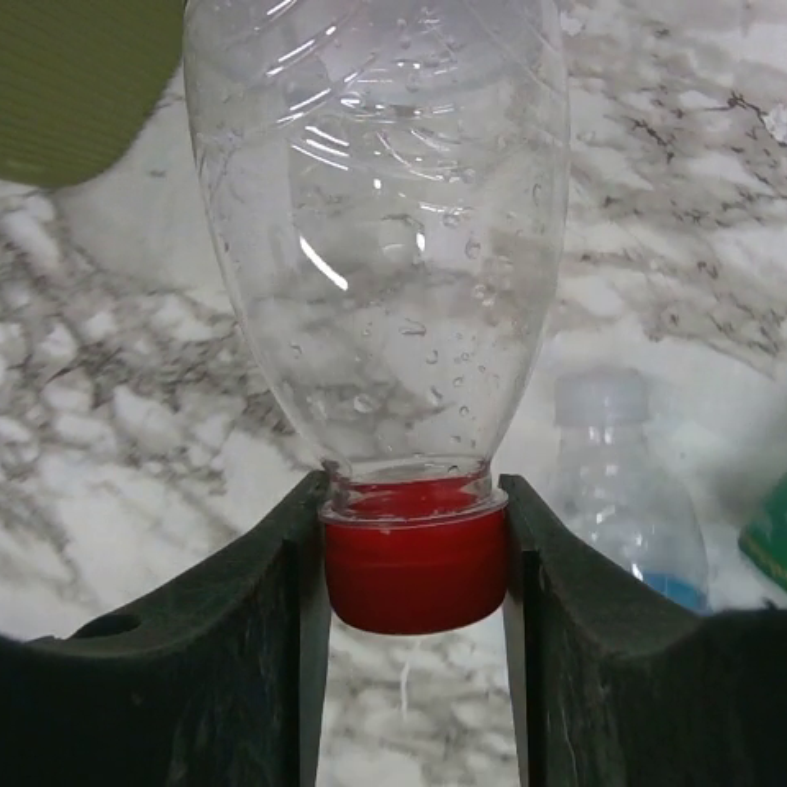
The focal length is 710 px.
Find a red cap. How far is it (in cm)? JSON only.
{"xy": [417, 556], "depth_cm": 11.3}
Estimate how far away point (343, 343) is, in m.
0.127
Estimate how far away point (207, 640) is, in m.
0.067
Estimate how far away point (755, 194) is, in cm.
25.4
